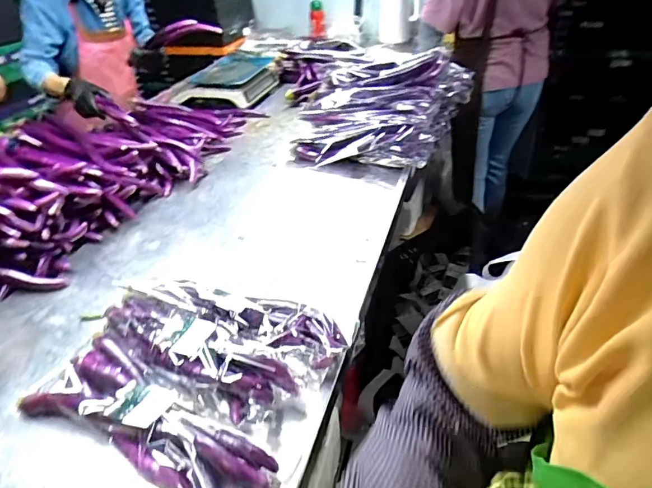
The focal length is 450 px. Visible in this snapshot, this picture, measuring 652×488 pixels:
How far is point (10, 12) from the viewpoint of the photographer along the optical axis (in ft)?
5.68

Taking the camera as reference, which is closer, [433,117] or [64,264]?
[64,264]

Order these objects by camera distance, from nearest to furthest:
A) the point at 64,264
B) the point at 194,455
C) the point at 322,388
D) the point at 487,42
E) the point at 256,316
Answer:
the point at 194,455 < the point at 322,388 < the point at 256,316 < the point at 64,264 < the point at 487,42

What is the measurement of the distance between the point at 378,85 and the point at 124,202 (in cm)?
83.0

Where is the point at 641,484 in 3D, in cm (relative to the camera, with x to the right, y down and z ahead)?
(13.5, 10.3, 19.1)

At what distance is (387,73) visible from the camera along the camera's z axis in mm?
1437

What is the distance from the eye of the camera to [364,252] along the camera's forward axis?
1402mm

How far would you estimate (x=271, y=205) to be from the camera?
1.33 meters

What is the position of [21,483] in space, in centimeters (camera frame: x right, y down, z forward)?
(-38.7, 30.4, 56.7)

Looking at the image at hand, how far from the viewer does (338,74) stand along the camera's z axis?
145.4 centimetres

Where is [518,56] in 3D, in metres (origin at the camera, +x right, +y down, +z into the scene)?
(0.794, -0.775, 1.843)

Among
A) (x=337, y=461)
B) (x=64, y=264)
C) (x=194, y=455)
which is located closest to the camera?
(x=194, y=455)

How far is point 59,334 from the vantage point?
78.8 cm

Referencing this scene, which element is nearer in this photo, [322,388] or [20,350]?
[322,388]

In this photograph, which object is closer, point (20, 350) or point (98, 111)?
point (20, 350)

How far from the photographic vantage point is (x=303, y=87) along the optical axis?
74.22 inches

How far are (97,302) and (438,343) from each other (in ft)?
2.36

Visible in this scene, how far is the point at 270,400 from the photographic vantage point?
0.60 m

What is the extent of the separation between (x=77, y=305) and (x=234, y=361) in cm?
42.3

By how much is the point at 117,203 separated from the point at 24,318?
32.7cm

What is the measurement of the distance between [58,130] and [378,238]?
915 millimetres

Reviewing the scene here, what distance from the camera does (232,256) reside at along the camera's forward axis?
4.234 feet

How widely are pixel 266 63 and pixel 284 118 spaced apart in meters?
0.58
